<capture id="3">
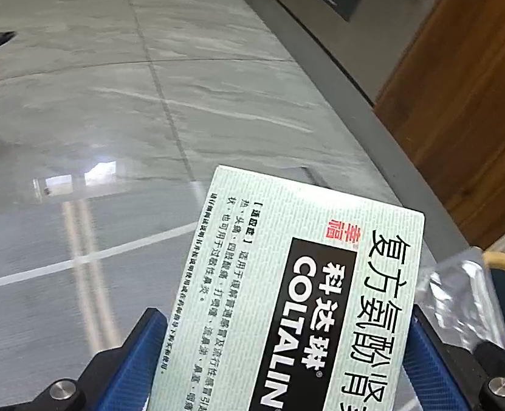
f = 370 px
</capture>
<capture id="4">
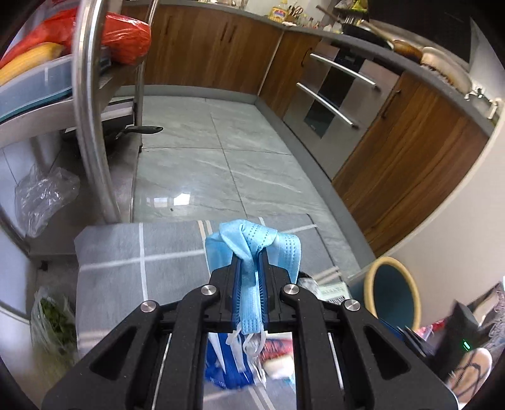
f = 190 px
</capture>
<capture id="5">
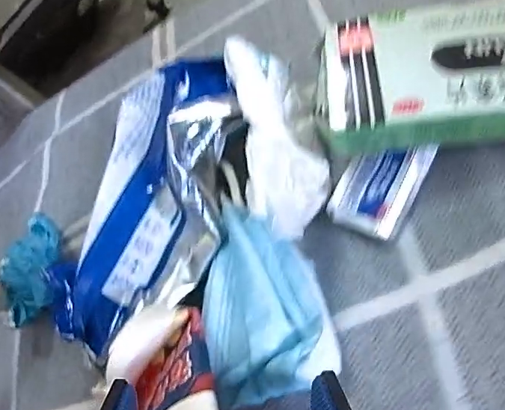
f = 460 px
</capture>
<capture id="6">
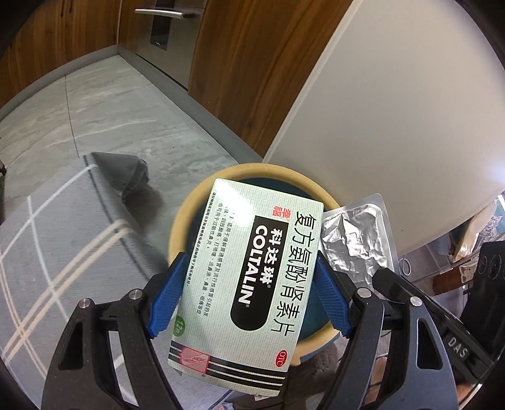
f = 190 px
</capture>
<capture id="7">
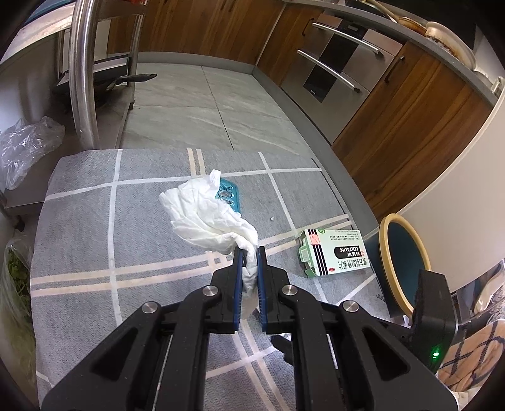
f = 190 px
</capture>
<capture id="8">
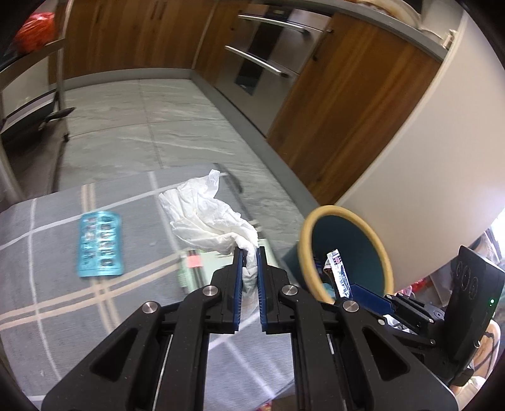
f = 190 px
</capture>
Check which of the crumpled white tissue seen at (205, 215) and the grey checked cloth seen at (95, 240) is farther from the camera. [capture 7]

grey checked cloth

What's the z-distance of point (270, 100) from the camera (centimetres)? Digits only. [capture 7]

113.9

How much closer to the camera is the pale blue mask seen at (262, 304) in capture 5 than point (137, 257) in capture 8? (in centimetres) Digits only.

7.1

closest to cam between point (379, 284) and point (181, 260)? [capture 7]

point (181, 260)

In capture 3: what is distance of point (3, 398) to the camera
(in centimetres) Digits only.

20.7

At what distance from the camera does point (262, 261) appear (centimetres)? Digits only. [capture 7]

10.0

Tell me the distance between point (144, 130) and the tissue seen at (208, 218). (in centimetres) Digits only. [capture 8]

82.4

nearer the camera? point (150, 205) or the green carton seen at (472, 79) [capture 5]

green carton seen at (472, 79)

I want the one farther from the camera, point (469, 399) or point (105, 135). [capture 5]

point (105, 135)

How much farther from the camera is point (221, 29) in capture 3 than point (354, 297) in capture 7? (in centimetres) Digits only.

83.8

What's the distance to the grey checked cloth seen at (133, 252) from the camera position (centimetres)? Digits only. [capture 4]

28.1

